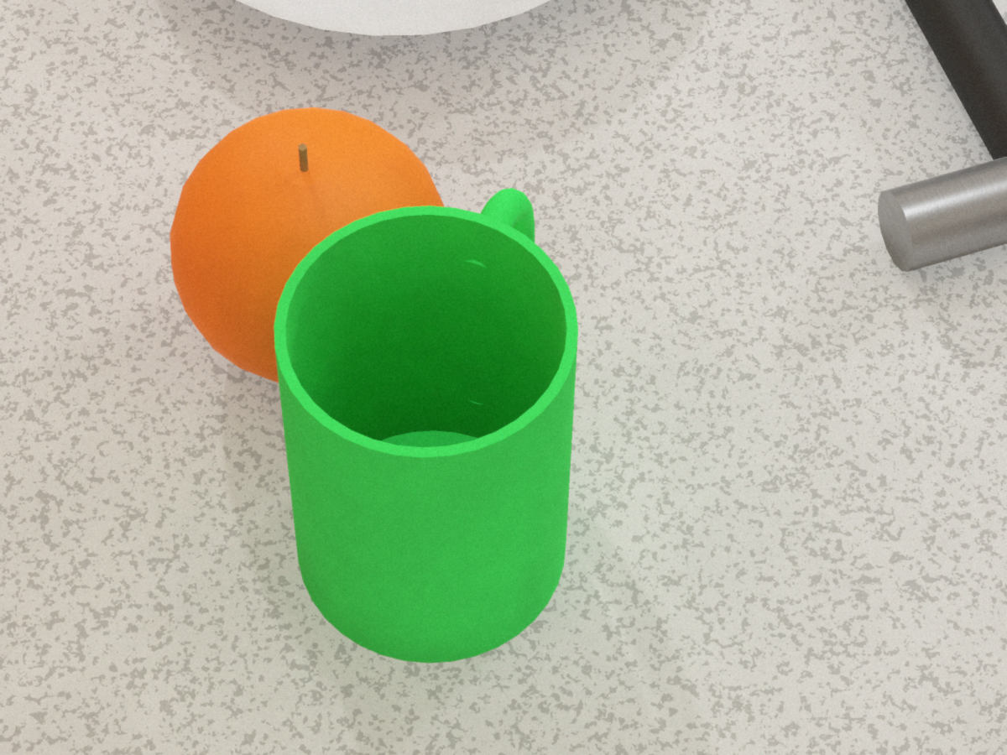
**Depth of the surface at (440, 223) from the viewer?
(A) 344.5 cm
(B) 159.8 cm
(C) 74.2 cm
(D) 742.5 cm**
(C) 74.2 cm

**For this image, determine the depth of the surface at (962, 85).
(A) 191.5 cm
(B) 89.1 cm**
(B) 89.1 cm

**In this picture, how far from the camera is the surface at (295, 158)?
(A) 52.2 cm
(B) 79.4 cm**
(B) 79.4 cm

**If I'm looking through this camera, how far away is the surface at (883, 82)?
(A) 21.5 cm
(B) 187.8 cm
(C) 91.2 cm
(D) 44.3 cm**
(C) 91.2 cm

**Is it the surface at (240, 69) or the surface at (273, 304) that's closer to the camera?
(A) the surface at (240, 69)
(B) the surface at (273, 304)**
(B) the surface at (273, 304)

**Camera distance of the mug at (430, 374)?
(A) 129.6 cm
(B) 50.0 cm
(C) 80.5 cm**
(C) 80.5 cm

